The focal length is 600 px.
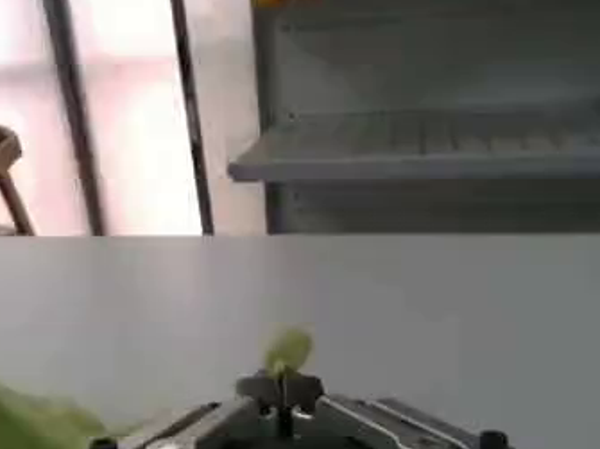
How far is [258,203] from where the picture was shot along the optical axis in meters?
1.734

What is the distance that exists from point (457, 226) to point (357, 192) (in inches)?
9.92

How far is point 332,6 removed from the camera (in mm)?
1365

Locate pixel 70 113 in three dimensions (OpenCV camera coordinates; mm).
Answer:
(-725, -348, 1850)

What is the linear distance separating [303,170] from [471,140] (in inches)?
12.62

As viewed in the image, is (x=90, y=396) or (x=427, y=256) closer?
(x=90, y=396)

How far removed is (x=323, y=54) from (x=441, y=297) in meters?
1.075

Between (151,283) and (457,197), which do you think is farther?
(457,197)

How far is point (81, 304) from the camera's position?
0.462 meters

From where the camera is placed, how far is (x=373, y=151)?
3.689 feet

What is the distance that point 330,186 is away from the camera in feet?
4.845

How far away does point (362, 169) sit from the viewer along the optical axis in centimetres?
107.9

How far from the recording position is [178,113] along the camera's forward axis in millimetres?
1782

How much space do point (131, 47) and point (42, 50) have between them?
1.052 feet

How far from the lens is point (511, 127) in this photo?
46.99 inches

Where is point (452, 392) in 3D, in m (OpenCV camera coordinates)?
(0.082, 0.092, 0.322)

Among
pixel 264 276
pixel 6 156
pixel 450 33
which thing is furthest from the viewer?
pixel 6 156
